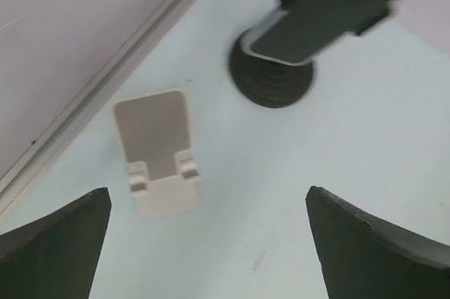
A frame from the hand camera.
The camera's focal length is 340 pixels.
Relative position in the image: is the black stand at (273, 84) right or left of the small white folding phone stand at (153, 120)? right
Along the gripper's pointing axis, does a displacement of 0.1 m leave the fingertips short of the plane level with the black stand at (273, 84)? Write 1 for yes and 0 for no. 1
